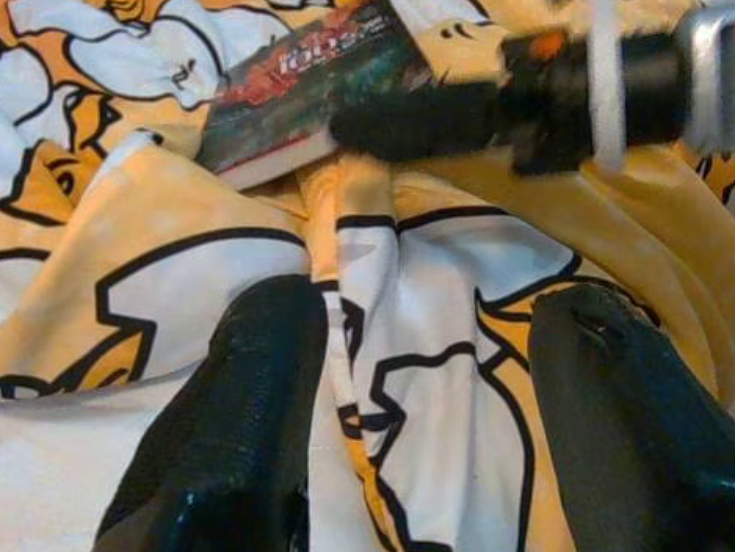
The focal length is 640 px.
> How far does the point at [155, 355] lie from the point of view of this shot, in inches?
11.5
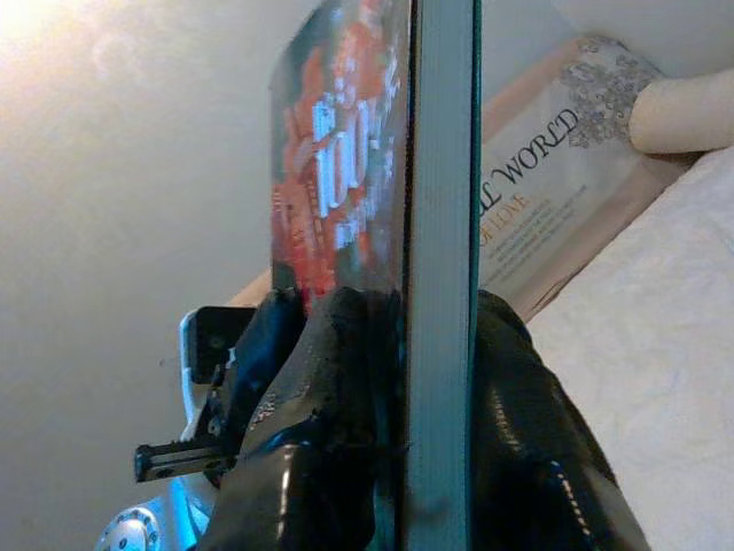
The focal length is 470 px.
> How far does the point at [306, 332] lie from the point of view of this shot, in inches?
3.2
